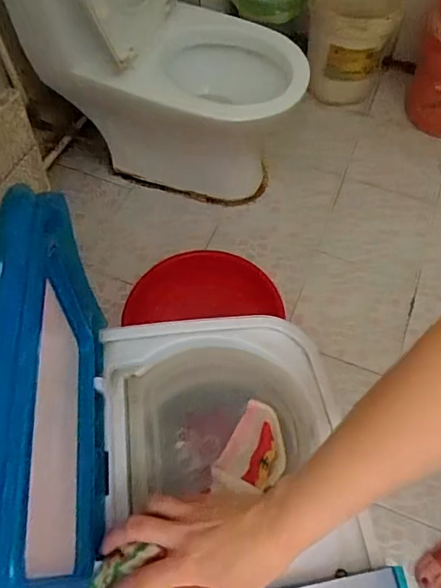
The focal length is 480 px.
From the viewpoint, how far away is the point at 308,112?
1.57m

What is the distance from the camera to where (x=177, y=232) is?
4.693ft

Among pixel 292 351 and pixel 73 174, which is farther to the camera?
pixel 73 174

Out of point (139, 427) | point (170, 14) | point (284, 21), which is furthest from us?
point (284, 21)

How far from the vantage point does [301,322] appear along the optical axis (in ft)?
4.09

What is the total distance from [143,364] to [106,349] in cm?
4.3

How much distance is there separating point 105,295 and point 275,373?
793 mm

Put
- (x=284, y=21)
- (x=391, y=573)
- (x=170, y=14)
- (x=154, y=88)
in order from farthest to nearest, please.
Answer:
(x=284, y=21)
(x=170, y=14)
(x=154, y=88)
(x=391, y=573)

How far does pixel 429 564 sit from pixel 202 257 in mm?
822

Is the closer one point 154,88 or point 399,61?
point 154,88

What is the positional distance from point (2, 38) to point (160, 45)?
0.42m

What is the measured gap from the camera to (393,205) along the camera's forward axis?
1.39 metres

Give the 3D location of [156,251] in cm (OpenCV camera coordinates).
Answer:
(-18.7, -12.9, 143.7)

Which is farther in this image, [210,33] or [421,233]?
[421,233]

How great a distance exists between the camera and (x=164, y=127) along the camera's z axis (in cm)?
140.9

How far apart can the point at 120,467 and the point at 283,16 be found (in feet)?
4.82

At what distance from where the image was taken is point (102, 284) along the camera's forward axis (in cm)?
124.1

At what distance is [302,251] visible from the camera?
134.0 cm

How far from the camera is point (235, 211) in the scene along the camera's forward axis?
1.41 meters

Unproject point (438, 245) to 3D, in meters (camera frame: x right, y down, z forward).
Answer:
(0.629, -0.140, 1.332)

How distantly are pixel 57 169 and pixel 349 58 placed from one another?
37.23 inches

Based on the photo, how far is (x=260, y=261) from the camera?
1.31 meters

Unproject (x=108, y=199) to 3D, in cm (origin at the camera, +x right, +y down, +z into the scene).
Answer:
(-31.8, -27.3, 139.7)
